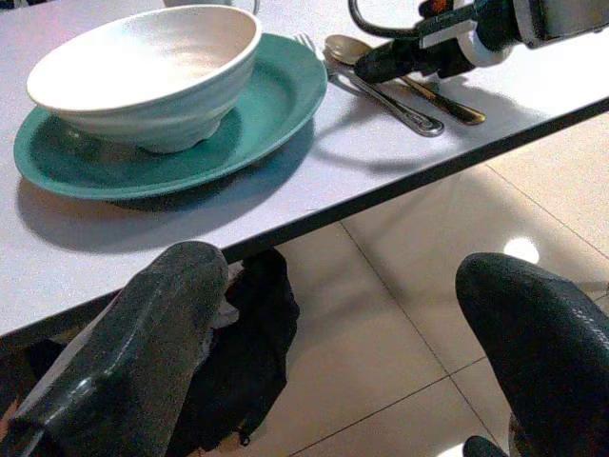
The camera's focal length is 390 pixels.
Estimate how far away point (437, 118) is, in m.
0.268
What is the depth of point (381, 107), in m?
0.283
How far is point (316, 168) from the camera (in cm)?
24.3
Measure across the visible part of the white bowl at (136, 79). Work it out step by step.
Real span ≈ 13.7 cm
Endpoints: (29, 79), (248, 79)
Apparent span = 248 − 29 = 219 px
